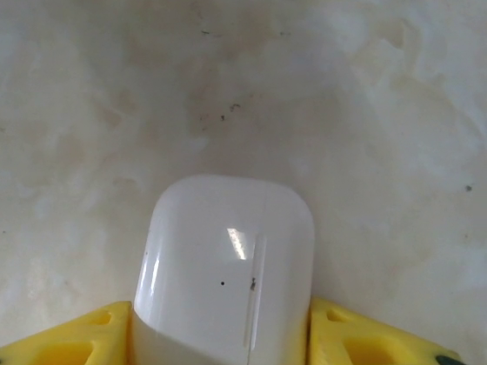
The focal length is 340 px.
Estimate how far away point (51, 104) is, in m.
0.12
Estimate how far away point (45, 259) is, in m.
0.11
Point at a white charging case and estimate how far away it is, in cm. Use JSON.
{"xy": [221, 306], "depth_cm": 7.8}
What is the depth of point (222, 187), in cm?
8.9
